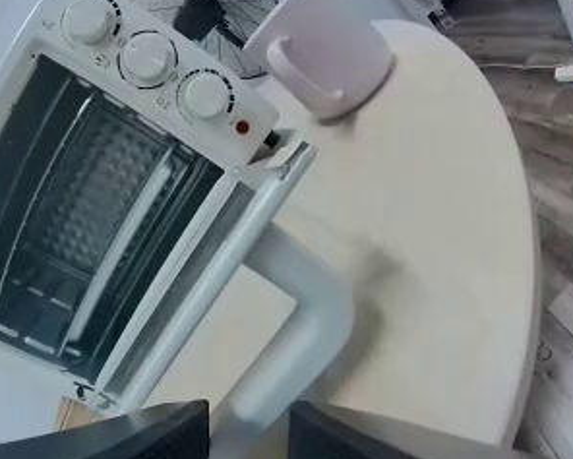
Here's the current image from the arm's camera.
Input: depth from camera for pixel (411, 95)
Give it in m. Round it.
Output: It's roughly 0.17 m from the lens.
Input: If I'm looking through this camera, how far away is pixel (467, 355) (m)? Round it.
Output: It's about 0.08 m away.
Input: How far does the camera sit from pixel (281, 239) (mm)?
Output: 107 mm from the camera.
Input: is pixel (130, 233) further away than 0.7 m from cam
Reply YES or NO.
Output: NO
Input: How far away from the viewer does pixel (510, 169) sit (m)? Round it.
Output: That's 0.10 m.
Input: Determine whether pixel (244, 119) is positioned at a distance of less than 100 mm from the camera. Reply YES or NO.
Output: NO
